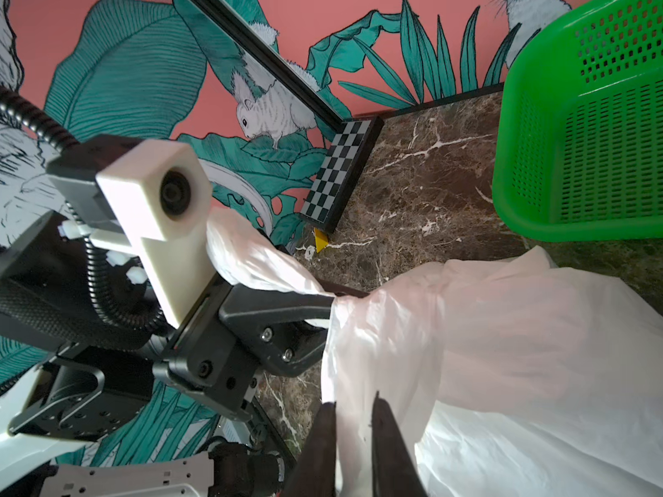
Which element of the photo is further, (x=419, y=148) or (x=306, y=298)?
(x=419, y=148)

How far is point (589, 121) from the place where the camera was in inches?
13.52

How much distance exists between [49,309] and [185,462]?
401 millimetres

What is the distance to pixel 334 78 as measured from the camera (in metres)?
0.69

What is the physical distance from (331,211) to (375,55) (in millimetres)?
312

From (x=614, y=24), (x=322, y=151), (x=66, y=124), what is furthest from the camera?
(x=322, y=151)

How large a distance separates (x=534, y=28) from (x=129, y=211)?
0.55m

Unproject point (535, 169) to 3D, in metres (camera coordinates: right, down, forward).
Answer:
(0.262, -0.094, 0.341)

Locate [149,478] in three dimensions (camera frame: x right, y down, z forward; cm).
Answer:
(-25.2, 29.8, 39.8)

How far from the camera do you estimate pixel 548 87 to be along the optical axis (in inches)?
13.96

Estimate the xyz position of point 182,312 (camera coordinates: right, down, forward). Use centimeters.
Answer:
(-7.7, 3.2, 15.0)

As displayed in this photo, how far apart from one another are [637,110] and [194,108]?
0.76 metres

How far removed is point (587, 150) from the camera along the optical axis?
1.093 ft

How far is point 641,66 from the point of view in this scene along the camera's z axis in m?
0.31

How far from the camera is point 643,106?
306mm

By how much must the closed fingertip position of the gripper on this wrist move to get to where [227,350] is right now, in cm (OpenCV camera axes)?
(-6.2, -0.2, 5.8)

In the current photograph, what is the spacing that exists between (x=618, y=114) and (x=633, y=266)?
18.2 centimetres

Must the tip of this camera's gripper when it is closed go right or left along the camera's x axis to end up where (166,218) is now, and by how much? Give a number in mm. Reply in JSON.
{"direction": "left", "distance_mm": 73}

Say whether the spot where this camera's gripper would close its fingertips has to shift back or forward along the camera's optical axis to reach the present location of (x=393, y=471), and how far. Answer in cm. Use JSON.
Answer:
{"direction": "back", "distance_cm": 3.2}

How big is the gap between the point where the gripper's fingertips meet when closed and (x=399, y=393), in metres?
0.03

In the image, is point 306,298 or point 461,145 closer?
point 306,298

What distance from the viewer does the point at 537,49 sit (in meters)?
0.33

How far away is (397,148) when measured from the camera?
1.990ft

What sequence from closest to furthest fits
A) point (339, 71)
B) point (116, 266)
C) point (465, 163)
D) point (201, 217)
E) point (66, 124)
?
point (201, 217)
point (116, 266)
point (465, 163)
point (66, 124)
point (339, 71)

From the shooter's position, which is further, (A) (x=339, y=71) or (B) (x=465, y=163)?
(A) (x=339, y=71)

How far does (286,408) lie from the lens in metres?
0.59

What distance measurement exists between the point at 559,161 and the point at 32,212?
84.0 cm
